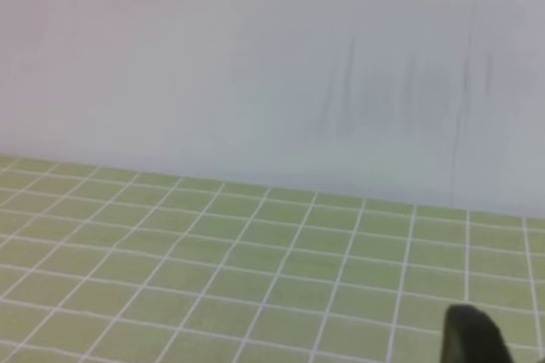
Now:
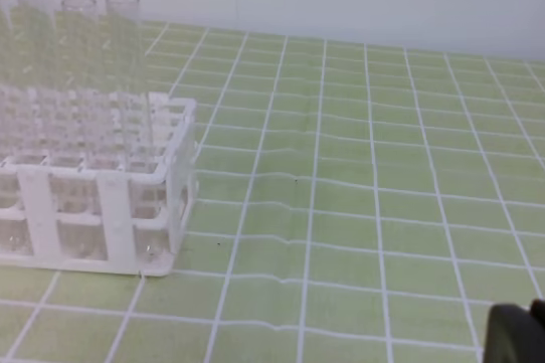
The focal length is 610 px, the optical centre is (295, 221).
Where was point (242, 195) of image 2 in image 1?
out of view
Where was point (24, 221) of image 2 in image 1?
out of view
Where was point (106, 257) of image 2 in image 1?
out of view
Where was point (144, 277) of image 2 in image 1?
out of view
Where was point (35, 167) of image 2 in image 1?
out of view
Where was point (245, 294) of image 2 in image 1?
out of view
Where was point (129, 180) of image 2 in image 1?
out of view
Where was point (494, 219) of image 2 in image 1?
out of view
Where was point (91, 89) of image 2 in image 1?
out of view
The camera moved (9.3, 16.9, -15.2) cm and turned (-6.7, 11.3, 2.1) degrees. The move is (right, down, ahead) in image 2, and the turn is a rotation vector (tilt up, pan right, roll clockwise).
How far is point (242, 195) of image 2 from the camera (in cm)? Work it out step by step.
In image 1: out of view, so can't triangulate
Depth by eye ~ 51.3 cm
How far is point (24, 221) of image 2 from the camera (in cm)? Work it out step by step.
In image 1: out of view, so can't triangulate
Depth by eye ~ 40.9 cm
